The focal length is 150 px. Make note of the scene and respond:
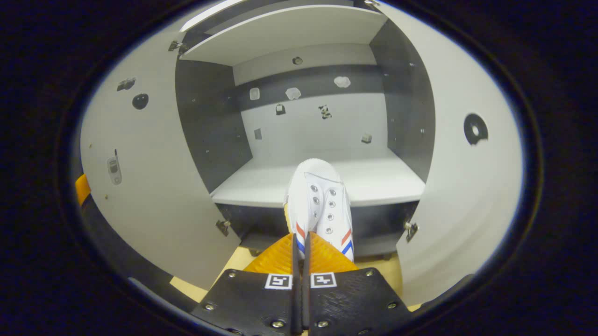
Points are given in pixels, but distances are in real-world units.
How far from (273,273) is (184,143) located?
305 mm

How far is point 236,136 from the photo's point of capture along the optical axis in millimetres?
419

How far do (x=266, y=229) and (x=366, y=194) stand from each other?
350mm

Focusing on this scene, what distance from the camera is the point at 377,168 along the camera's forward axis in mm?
323

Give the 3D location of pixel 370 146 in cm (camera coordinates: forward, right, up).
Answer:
(40.8, 21.2, 8.7)

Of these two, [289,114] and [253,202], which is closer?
[253,202]

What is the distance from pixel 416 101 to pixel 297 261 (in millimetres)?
354

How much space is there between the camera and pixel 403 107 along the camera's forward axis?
0.264 m

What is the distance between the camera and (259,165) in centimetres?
44.2

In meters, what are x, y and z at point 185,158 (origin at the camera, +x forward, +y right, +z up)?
(0.237, -0.233, 0.031)

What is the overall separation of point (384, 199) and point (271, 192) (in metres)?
0.216

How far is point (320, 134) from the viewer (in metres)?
0.420

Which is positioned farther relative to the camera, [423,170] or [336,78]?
[336,78]

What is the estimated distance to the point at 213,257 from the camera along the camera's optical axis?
0.916 feet

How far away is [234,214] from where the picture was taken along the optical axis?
36.4 centimetres

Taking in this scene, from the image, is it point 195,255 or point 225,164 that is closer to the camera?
point 195,255

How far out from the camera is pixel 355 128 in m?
0.392
